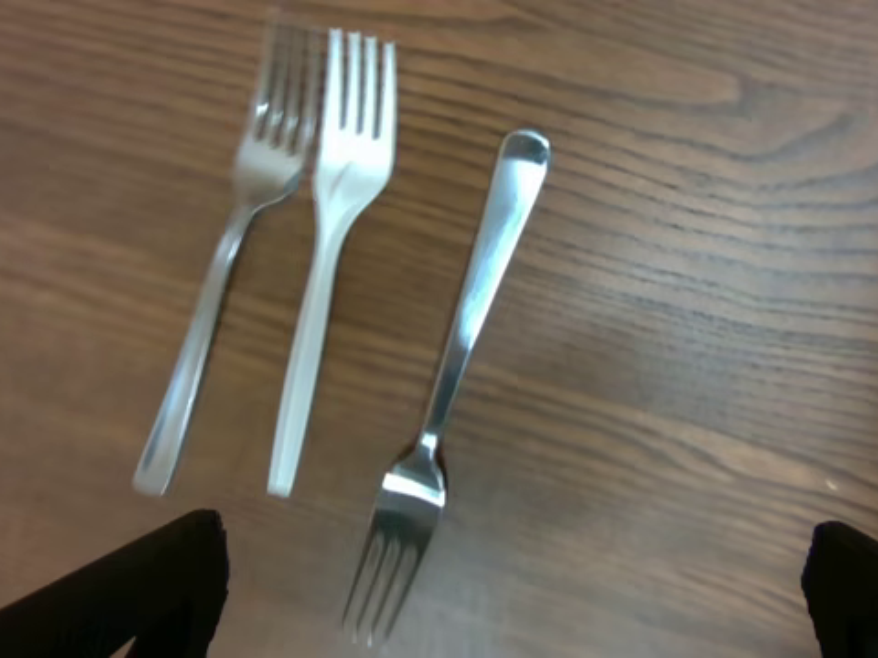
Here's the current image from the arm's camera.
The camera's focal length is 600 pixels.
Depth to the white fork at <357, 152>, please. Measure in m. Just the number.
0.211
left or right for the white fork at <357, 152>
left
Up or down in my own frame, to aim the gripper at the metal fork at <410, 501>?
down
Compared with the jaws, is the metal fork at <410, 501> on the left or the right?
left
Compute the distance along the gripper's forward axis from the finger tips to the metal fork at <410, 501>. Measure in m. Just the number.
0.103
